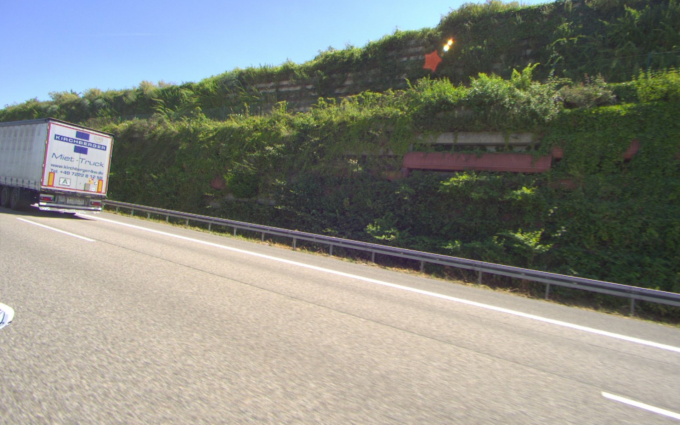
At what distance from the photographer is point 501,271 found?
36.2 ft

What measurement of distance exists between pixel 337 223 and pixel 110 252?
10.5 meters

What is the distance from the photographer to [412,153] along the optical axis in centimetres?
1683

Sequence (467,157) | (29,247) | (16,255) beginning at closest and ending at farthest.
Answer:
(16,255)
(29,247)
(467,157)

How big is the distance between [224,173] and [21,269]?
698 inches

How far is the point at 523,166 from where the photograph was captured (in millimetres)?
14304

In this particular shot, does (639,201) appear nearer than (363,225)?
Yes

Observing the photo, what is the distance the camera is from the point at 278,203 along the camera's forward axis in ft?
64.2

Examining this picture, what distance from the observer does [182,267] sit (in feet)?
26.1

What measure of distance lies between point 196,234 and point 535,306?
46.9ft

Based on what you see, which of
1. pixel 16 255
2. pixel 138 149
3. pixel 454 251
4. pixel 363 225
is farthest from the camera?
pixel 138 149

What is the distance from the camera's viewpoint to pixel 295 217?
19.3m

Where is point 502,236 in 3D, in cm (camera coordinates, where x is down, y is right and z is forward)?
(58, 654, 1420)

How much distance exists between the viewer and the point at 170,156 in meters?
26.9

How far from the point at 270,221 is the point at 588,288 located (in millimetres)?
14843

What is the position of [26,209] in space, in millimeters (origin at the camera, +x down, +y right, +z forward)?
(-530, -13930, 15431)

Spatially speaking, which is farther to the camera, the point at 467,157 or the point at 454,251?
the point at 467,157

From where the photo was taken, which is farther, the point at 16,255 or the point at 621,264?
the point at 621,264

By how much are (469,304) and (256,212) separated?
1489cm

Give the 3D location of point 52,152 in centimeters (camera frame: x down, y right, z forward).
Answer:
(-268, -1165, 1410)

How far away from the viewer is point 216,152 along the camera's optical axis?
24.4 metres

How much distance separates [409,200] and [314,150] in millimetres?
6790

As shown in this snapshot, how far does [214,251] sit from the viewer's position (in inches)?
447
